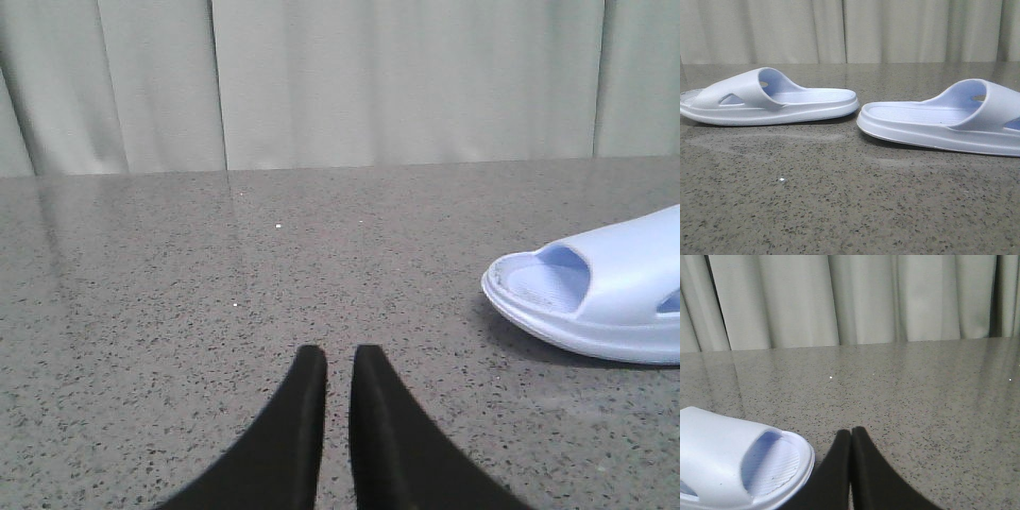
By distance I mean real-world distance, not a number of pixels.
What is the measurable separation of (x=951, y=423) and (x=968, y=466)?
0.069 meters

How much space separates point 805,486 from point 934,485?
172mm

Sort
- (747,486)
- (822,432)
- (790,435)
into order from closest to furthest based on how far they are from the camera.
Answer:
(747,486)
(790,435)
(822,432)

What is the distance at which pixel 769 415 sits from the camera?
1.094 feet

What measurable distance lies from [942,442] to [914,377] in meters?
0.173

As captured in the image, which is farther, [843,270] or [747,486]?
[843,270]

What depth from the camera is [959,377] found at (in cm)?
41.4

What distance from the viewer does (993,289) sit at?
618mm

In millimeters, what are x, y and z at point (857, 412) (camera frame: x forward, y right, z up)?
(328, 7, -45)

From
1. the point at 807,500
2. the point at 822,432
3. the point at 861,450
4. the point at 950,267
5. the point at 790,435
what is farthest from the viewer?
the point at 950,267

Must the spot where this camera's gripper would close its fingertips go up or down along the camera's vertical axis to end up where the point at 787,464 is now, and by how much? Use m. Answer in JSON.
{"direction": "down", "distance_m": 0.041}

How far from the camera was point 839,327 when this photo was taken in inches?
24.99

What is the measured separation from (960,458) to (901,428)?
0.069 metres

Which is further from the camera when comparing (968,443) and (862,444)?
(968,443)

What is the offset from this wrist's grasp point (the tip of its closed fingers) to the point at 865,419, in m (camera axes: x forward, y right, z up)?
(0.195, 0.015, -0.019)

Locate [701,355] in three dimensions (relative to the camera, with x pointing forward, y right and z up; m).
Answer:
(0.607, -0.349, 0.049)

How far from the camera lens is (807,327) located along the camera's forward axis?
62.6 cm

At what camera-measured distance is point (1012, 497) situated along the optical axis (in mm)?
198

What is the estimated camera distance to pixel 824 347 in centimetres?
62.6

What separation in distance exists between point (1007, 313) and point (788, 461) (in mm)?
626

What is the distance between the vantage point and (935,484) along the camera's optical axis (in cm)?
21.5

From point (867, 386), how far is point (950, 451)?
0.174 metres

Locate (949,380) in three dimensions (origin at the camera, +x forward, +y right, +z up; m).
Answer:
(0.405, 0.151, -0.006)

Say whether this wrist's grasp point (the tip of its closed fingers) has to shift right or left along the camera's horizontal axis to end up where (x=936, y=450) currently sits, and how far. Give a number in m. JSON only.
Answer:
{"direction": "right", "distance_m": 0.082}

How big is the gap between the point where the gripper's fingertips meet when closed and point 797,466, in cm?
11.0

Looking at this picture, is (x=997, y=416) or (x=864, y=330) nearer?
(x=997, y=416)

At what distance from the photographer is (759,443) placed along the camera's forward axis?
0.732ft
